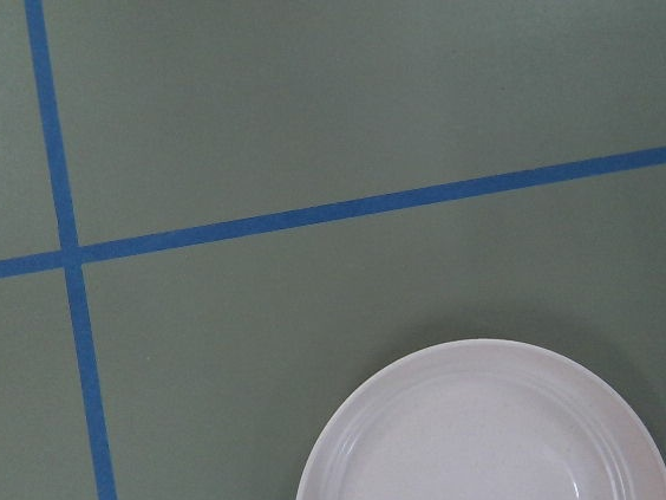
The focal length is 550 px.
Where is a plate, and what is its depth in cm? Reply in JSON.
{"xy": [483, 452], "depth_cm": 30.9}
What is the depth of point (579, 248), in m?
0.321
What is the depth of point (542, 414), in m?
0.309
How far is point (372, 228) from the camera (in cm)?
31.9
